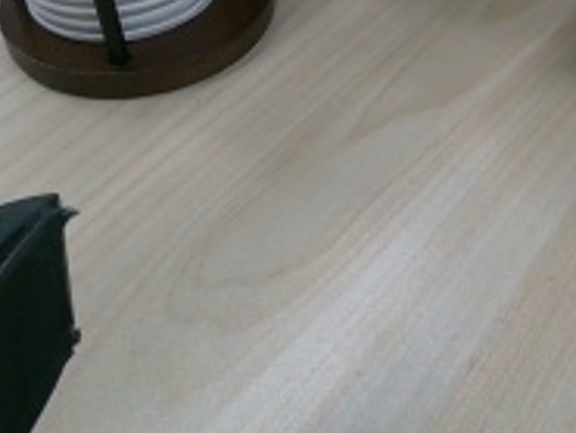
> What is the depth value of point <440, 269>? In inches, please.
7.4 inches, roughly.
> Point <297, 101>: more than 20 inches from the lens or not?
No.
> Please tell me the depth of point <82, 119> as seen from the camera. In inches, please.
The camera is 9.1 inches from point <82, 119>.
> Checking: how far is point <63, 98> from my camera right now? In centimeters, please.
That's 23.8 centimeters.
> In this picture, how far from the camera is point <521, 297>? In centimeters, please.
Estimated at 18.1 centimeters.
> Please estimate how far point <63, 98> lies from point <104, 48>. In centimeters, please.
Looks like 2.3 centimeters.
